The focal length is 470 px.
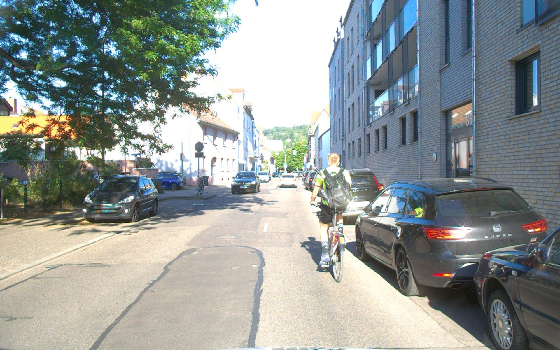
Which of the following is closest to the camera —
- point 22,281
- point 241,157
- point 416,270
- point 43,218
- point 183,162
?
point 416,270

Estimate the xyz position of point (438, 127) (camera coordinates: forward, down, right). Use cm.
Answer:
(1602, -145, 525)

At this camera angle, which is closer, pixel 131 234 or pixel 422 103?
pixel 131 234

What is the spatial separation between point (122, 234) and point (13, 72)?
882 centimetres

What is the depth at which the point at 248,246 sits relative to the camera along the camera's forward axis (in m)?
9.94

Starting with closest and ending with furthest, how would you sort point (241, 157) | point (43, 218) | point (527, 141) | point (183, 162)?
point (527, 141)
point (43, 218)
point (183, 162)
point (241, 157)

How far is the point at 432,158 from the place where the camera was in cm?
1673

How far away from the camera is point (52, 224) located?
46.2 ft

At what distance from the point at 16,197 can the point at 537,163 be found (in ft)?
71.8

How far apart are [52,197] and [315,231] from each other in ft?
42.3

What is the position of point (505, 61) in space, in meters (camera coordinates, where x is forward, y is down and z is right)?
(11.06, -2.48, 5.18)

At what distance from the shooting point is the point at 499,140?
11.4 meters

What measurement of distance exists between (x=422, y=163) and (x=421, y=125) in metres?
1.40

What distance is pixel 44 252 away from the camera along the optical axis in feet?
31.8

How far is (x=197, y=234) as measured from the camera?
12091mm

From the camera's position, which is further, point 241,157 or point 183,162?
point 241,157

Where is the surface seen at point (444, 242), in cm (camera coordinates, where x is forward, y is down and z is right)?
(545, 78, 185)

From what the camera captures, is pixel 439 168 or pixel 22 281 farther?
pixel 439 168

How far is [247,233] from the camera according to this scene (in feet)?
39.8

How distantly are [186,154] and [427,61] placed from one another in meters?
36.9

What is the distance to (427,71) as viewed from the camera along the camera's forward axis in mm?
17311

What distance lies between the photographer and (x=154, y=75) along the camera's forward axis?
39.6 ft

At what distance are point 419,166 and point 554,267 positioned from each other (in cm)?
1514
